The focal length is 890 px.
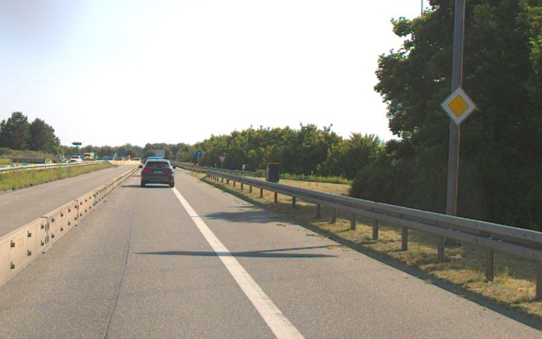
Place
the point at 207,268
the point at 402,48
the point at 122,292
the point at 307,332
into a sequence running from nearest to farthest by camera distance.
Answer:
1. the point at 307,332
2. the point at 122,292
3. the point at 207,268
4. the point at 402,48

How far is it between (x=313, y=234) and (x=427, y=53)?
16.6m

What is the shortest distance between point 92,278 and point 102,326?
11.3 ft

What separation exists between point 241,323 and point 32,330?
1.99 meters

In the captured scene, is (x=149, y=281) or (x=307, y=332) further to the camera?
(x=149, y=281)

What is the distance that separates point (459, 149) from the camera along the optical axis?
93.7 feet

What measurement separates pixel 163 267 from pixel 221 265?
0.90 meters

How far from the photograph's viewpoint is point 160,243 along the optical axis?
54.6 feet

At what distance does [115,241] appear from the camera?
1695 cm

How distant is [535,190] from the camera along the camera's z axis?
25.5 m

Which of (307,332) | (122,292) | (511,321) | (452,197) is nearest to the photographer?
(307,332)

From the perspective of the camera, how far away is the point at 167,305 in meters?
9.55

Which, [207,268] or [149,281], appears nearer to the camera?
[149,281]

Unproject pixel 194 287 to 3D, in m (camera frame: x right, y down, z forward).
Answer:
(-0.95, 1.39, 11.04)

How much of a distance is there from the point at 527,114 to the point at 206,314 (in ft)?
75.1

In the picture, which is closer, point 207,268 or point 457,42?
point 207,268

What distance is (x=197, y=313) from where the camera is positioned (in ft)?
30.0

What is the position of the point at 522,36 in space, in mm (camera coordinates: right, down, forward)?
(7833, -3986, 28947)

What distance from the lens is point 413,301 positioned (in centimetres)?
1035

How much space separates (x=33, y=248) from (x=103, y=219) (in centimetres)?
1022

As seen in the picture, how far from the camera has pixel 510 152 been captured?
28.5 m

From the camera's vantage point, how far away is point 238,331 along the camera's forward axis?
8236 mm

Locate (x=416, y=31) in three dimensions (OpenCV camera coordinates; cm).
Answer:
(529, -482, 3340)
